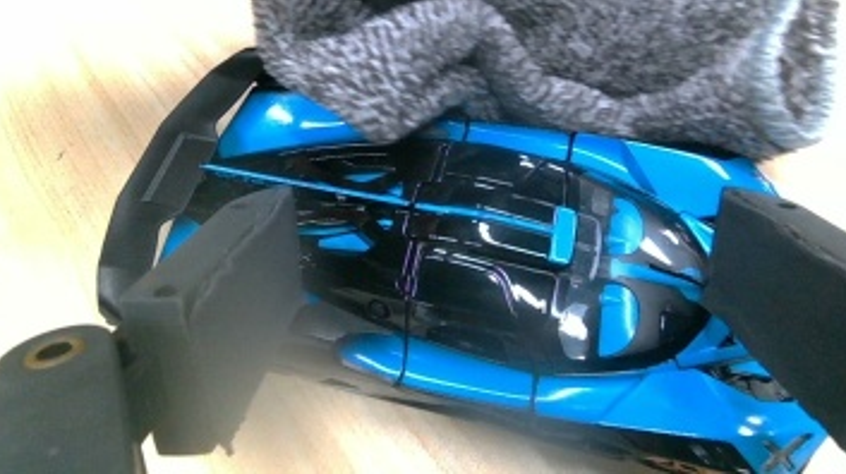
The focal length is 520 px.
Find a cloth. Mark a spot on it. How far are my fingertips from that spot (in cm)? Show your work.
Where the fingertips would meet: at (497, 226), depth ≈ 11.2 cm
Cloth: at (571, 8), depth ≈ 11.3 cm
Forward = object depth - fingertip depth = 11.3 - 11.2 = 0.1 cm
Right of the fingertips ≈ 1.6 cm
Down from the fingertips ≈ -4.7 cm
Distance = √(forward² + right² + down²) = √(0.1² + 1.6² + (-4.7)²) = 5.0 cm
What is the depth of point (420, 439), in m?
0.111
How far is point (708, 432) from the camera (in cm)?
8.5
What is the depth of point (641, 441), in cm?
8.6
